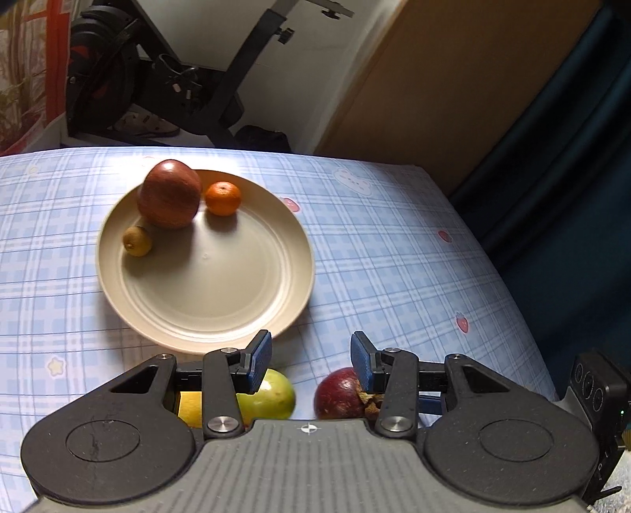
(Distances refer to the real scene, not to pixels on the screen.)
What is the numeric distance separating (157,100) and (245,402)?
3.233 feet

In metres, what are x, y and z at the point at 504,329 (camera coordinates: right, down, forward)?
(0.286, 0.092, 0.375)

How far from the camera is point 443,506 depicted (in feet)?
0.117

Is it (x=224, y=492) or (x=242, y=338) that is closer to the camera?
(x=224, y=492)

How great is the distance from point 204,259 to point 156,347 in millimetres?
88

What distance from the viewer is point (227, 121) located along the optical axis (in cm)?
82.5

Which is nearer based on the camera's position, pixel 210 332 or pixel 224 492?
pixel 224 492

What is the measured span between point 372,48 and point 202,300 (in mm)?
468

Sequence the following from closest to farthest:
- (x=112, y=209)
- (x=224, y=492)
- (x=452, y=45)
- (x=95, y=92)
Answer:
(x=224, y=492), (x=112, y=209), (x=452, y=45), (x=95, y=92)

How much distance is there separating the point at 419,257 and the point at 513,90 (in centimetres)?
38.4

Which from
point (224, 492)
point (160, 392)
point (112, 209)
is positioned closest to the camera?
point (224, 492)

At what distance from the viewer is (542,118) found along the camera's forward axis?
0.379 meters

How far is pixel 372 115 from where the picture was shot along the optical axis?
0.476m

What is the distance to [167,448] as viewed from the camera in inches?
1.93

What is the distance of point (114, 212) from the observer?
0.204 meters

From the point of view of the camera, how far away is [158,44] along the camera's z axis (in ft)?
1.854

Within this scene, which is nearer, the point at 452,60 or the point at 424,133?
the point at 452,60

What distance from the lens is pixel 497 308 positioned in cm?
39.2

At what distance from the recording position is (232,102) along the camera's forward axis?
773mm

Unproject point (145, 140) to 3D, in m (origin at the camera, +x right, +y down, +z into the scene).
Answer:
(-0.631, -0.472, 0.893)

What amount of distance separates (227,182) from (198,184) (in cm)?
6.1

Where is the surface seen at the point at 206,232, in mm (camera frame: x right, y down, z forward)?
(-100, -33, 258)

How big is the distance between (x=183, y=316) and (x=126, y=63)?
34.52 inches
